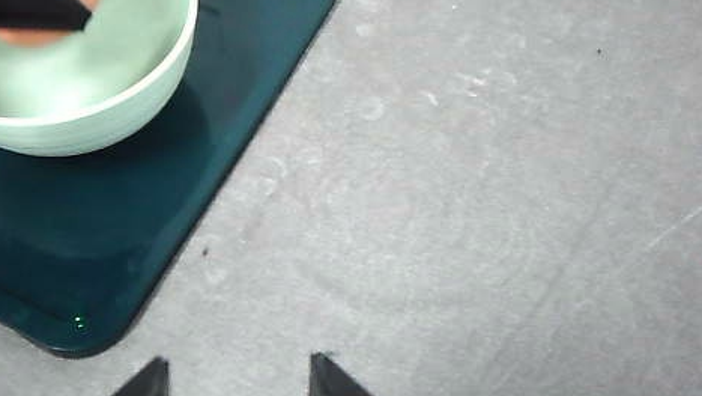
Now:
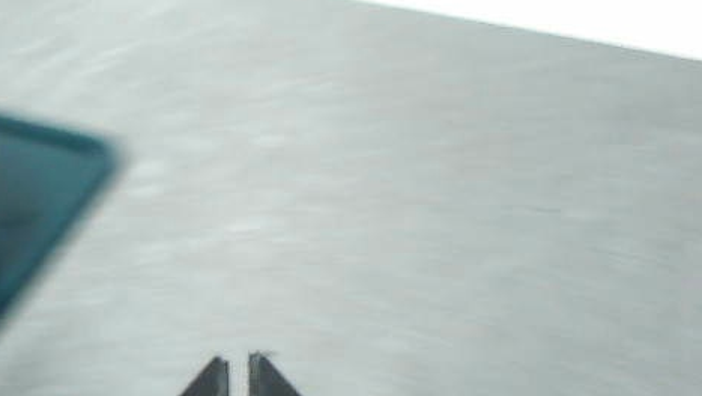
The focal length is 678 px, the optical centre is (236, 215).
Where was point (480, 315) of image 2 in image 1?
out of view
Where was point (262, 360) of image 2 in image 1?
on the gripper
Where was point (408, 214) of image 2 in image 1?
[672, 74]
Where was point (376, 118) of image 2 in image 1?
out of view
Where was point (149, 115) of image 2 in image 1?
out of view
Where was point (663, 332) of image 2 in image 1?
out of view
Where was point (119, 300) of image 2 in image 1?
[342, 160]
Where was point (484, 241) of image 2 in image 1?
out of view
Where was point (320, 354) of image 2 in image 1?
[555, 239]
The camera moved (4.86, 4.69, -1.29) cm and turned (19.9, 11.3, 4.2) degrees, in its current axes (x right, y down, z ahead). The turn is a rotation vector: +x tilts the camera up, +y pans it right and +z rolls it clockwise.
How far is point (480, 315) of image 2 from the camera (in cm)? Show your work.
In image 1: out of view, so can't triangulate
Depth: about 36.3 cm
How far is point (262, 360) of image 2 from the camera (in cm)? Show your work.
In image 1: it moves with the camera, so can't triangulate
Depth: about 12.7 cm
